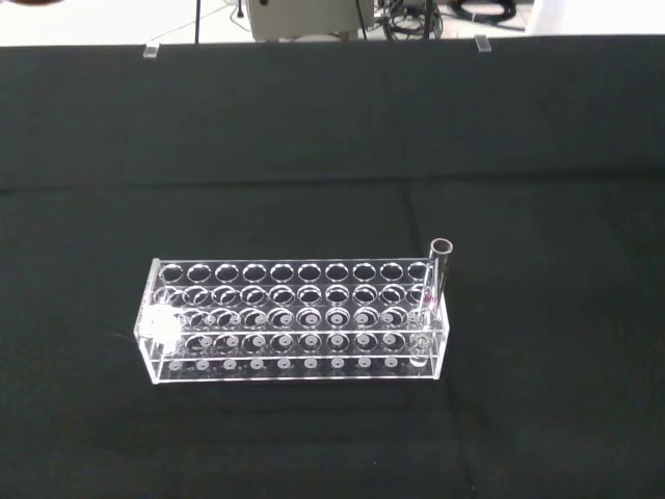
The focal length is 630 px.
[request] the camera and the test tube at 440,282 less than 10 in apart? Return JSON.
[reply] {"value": false}
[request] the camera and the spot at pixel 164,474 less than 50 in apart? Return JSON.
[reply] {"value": true}
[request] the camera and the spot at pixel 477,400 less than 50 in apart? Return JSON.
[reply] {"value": true}
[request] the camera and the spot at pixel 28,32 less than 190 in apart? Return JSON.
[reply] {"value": true}
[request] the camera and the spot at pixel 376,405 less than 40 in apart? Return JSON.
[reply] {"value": true}
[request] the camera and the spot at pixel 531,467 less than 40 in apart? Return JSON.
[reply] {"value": true}
